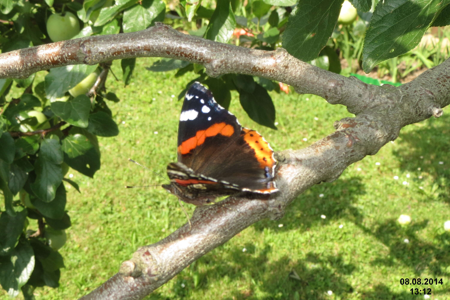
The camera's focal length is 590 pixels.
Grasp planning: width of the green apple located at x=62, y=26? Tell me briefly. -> The estimated width of the green apple located at x=62, y=26 is 4.7 centimeters.
